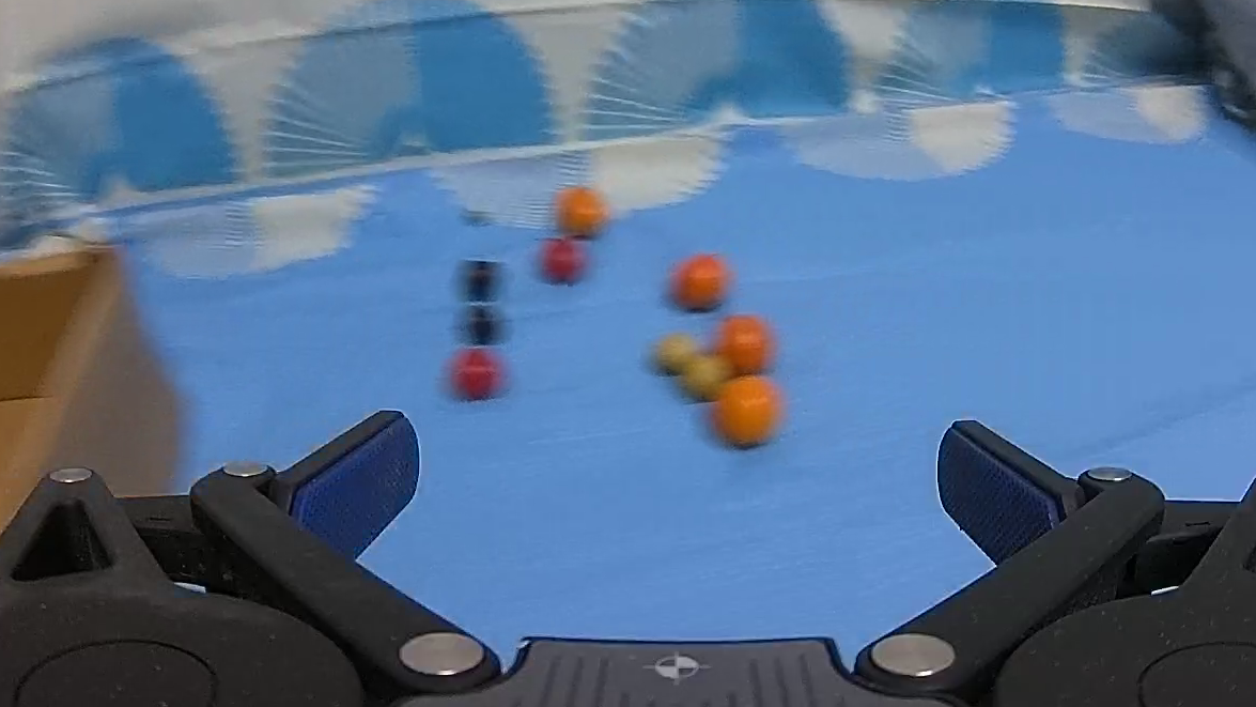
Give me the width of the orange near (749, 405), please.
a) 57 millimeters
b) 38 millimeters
b) 38 millimeters
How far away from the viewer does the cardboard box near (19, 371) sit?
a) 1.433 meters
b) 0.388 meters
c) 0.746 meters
b) 0.388 meters
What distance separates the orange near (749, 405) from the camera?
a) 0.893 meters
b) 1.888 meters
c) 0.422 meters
c) 0.422 meters
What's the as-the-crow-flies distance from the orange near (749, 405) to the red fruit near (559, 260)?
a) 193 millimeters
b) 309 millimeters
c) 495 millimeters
a) 193 millimeters
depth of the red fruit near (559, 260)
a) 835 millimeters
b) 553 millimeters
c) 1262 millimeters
b) 553 millimeters
